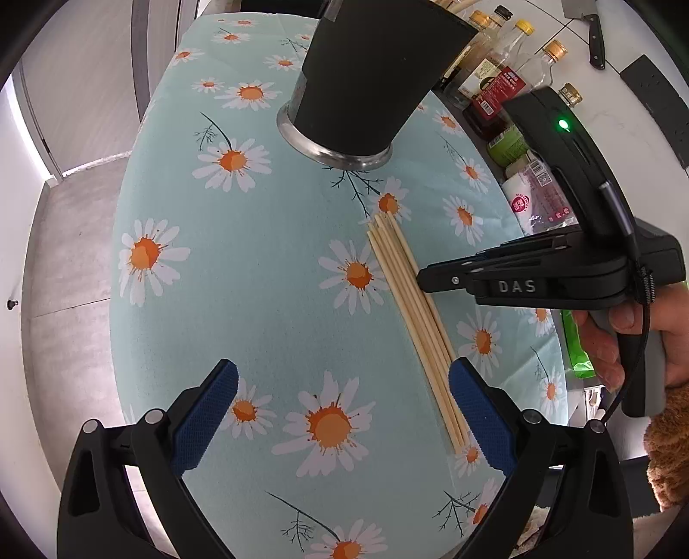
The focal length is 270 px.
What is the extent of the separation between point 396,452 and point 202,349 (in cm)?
14.2

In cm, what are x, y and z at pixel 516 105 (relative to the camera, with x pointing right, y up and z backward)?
(7.6, 8.2, -7.9)

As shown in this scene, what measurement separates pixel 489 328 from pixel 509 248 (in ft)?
0.29

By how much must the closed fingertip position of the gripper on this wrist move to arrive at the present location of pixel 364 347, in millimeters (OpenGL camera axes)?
(12, -4, -42)

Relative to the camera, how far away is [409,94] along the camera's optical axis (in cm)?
15.5

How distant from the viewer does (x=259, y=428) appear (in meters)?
0.13

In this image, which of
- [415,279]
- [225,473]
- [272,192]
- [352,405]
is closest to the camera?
[225,473]

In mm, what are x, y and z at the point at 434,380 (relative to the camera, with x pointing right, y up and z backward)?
(65, -69, -182)

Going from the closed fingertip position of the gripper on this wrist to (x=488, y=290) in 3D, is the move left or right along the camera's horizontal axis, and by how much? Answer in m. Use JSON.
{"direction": "right", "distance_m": 0.072}

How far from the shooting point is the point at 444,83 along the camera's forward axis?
1.200 feet

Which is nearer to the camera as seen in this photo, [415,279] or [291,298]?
[291,298]

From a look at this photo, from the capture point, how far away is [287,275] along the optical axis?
16.8cm

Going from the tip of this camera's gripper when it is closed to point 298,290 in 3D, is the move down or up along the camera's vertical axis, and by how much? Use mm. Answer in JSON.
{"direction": "up", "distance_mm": 33}

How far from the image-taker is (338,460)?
0.14 meters

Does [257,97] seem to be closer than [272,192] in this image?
No

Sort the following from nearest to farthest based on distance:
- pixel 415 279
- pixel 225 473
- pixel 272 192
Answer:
1. pixel 225 473
2. pixel 272 192
3. pixel 415 279

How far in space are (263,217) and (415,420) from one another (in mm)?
179

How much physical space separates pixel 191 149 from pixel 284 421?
211 millimetres

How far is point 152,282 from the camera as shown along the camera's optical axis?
0.434 feet

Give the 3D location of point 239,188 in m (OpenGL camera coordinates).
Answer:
(-0.078, 0.073, -0.174)

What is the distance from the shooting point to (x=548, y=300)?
0.09 meters

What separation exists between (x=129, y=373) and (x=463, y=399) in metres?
0.18

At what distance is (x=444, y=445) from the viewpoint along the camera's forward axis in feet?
0.56

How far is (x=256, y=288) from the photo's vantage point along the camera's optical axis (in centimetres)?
15.8

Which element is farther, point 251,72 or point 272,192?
point 251,72

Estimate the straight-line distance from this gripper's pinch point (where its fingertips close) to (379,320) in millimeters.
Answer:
59

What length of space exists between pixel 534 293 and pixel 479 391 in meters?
0.05
